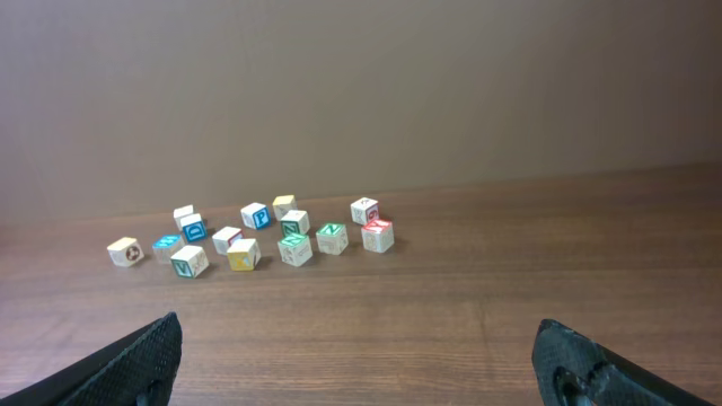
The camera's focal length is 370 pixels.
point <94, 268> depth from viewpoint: 53 cm
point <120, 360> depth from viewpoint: 7 cm
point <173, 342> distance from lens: 9 cm
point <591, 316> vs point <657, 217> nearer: Point <591, 316>
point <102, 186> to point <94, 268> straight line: 22 cm
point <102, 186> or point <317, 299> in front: Point <317, 299>
